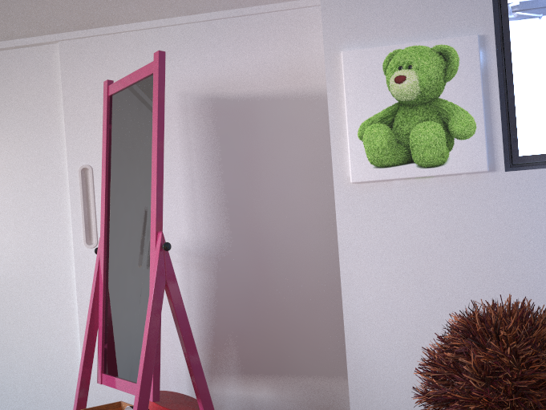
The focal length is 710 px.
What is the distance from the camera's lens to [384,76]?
234 centimetres

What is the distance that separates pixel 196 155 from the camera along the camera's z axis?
2911 mm

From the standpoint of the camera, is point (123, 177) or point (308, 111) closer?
point (123, 177)

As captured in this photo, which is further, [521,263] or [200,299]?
[200,299]

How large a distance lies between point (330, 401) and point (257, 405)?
30 centimetres

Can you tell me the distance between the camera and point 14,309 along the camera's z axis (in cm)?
313

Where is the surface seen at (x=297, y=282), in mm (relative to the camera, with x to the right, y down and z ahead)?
(95, 304, 2793)

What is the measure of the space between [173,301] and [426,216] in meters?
0.87

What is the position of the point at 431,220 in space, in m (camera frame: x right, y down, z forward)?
(0.52, 0.05, 2.31)

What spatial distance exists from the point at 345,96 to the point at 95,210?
1.24m

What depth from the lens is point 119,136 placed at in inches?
104

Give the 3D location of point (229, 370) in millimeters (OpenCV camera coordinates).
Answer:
(-174, 666, 2856)

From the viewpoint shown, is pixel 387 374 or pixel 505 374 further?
pixel 387 374

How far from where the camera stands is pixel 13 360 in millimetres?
3127

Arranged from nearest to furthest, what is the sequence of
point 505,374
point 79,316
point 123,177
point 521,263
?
1. point 505,374
2. point 521,263
3. point 123,177
4. point 79,316

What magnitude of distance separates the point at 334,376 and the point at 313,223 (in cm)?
60

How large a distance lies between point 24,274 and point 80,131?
0.66 meters

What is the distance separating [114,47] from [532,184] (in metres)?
1.78

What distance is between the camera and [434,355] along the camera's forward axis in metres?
0.62

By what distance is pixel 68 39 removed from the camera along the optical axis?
10.0 feet

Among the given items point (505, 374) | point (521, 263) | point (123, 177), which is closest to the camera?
point (505, 374)

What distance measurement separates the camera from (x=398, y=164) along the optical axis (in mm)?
2321

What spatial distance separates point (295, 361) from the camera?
2786 mm
